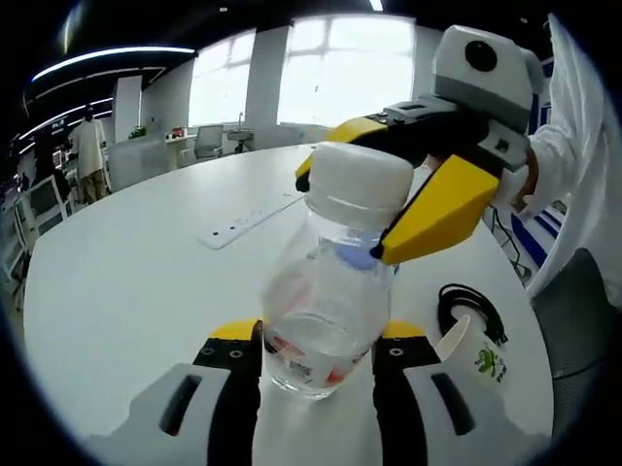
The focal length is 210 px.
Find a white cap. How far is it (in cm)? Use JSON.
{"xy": [360, 184], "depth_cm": 5.1}
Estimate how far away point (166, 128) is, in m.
3.51
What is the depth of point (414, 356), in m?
0.07
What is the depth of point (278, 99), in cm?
241.3
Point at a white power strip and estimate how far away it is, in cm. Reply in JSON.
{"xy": [221, 233], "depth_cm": 32.4}
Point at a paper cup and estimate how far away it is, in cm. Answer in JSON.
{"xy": [465, 349], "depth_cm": 10.9}
